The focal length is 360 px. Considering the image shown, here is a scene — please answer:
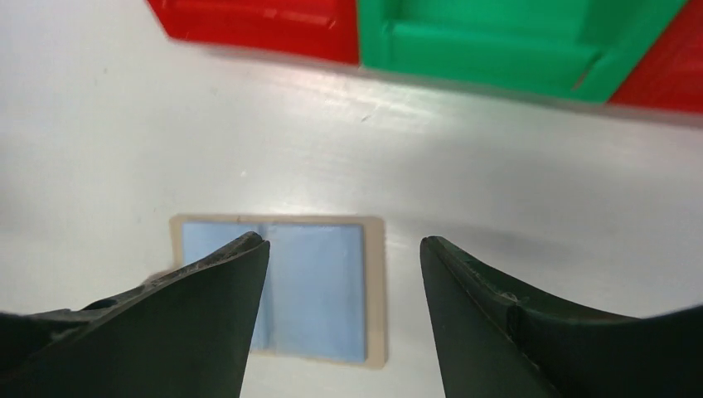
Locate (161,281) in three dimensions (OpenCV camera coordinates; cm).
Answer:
(-4.7, 2.1, 9.0)

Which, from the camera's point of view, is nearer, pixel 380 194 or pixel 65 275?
pixel 380 194

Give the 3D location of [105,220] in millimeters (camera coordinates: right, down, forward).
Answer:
(-196, 18, 286)

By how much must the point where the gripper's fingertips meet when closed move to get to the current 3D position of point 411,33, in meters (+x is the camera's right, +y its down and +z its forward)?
(0.032, -0.096, 0.020)

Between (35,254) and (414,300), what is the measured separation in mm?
327

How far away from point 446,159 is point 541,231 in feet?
0.23

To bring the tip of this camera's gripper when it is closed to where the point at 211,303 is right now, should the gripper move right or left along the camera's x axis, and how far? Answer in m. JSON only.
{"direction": "left", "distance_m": 0.032}

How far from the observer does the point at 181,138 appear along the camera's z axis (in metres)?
0.26

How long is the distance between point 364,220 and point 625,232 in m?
0.15

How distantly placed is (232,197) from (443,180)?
0.15 m

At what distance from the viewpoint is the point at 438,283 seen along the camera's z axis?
0.12 meters

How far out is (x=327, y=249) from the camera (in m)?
0.24

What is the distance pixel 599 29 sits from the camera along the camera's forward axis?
0.15m

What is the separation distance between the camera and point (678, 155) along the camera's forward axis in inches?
7.50

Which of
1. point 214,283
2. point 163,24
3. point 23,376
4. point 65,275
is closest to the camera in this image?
point 23,376

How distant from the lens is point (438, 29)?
16.8 centimetres

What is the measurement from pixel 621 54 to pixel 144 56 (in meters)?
0.28

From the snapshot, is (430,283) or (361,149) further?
(361,149)

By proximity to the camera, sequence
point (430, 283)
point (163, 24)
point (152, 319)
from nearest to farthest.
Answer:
point (152, 319), point (430, 283), point (163, 24)

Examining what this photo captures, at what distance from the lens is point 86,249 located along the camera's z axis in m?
0.29

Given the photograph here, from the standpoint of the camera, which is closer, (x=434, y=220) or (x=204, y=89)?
(x=434, y=220)

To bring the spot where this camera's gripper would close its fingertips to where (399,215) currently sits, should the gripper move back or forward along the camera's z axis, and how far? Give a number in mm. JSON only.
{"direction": "forward", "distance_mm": 82}

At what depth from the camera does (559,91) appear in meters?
0.17

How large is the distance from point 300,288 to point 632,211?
21.0cm

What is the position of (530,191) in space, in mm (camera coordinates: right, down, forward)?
(107, -3, 211)

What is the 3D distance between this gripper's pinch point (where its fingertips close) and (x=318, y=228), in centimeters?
9.6

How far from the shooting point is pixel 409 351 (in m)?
0.24
